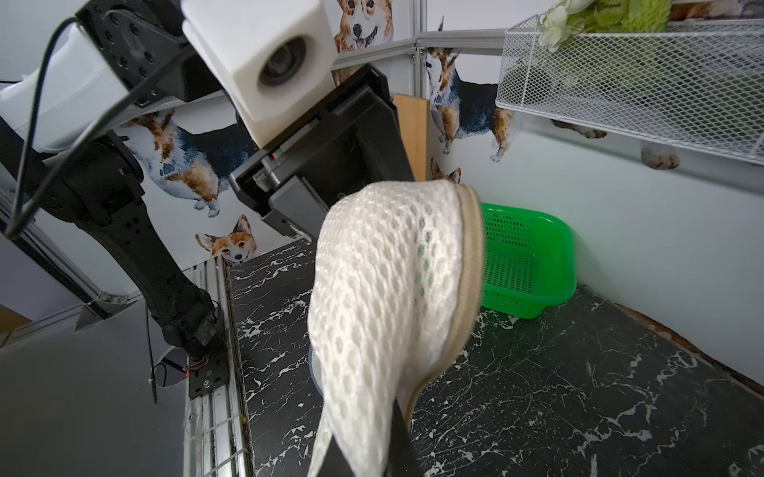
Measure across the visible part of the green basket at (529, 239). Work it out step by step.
Physical span ≈ 24.9 cm
Opposite edges: (528, 319), (529, 210)
Span in pixels = √((529 - 528)² + (319 - 210)²) = 109 px
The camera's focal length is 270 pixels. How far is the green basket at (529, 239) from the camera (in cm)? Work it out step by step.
Depth = focal length × physical span / span in pixels = 270 × 24.9 / 109 = 61.7 cm
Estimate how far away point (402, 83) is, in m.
0.831
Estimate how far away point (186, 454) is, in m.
0.433
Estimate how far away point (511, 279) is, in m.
0.618
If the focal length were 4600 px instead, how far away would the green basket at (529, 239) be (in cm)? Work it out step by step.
Depth = focal length × physical span / span in pixels = 4600 × 24.9 / 109 = 1050.8 cm
